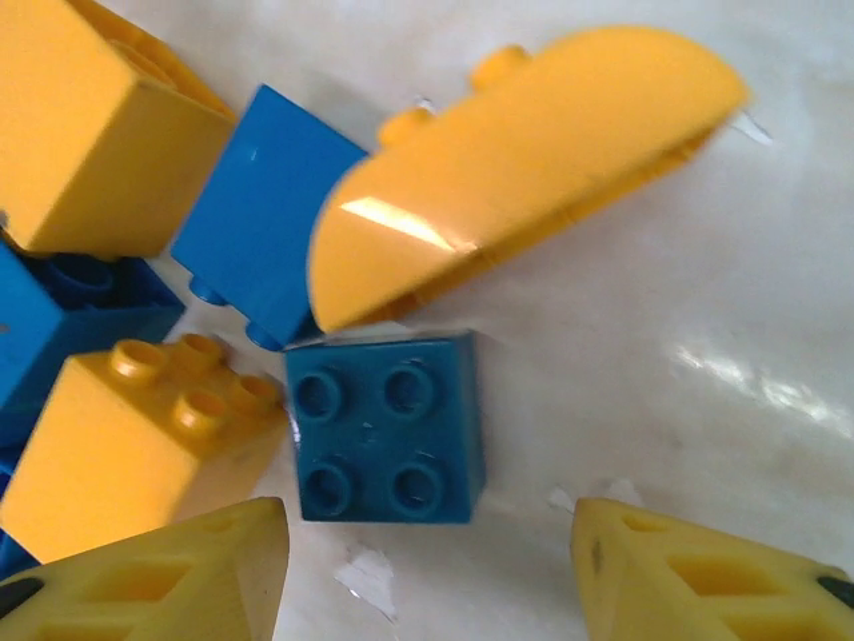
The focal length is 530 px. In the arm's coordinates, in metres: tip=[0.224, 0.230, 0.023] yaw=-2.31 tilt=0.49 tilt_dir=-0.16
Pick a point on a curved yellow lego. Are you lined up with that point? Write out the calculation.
Curved yellow lego: at (521, 160)
Spot straight below the gripper: (430, 524)
Error right in the image ≈ 0.018 m
Error up in the image ≈ 0.059 m
Image right, in the arm's axes = (cos(yaw), sin(yaw)) = (cos(-2.31), sin(-2.31)) = (-0.674, -0.739)
Image up, in the arm's axes = (-sin(yaw), cos(yaw)) = (0.739, -0.674)
Move = error right × image right + error up × image up = 0.018 × (-0.674, -0.739) + 0.059 × (0.739, -0.674) = (0.031, -0.053) m
Target = tip + move = (0.224, 0.230) + (0.031, -0.053) = (0.255, 0.177) m
Distance to move = √(0.031² + (-0.053)²) = 0.061 m
Lined up (within 0.02 m)? 0.061 ≥ 0.02, so no
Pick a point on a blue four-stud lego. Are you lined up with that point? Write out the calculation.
Blue four-stud lego: at (387, 428)
Spot straight below the gripper: (430, 524)
Error right in the image ≈ -0.006 m
Error up in the image ≈ 0.018 m
Image right, in the arm's axes = (cos(yaw), sin(yaw)) = (cos(-2.31), sin(-2.31)) = (-0.674, -0.739)
Image up, in the arm's axes = (-sin(yaw), cos(yaw)) = (0.739, -0.674)
Move = error right × image right + error up × image up = -0.006 × (-0.674, -0.739) + 0.018 × (0.739, -0.674) = (0.017, -0.008) m
Target = tip + move = (0.224, 0.230) + (0.017, -0.008) = (0.241, 0.222) m
Distance to move = √(0.017² + (-0.008)²) = 0.019 m
Lined up (within 0.02 m)? 0.019 < 0.02, so yes
